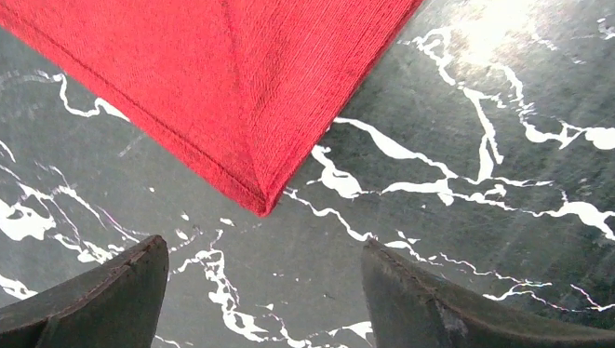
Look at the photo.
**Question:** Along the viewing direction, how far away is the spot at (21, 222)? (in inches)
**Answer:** 8.9 inches

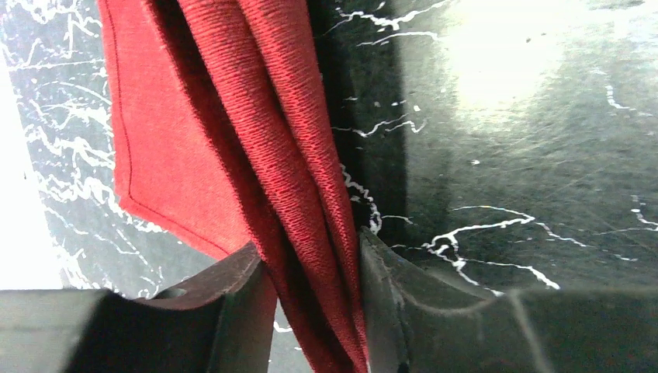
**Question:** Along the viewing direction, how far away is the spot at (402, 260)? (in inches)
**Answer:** 3.9 inches

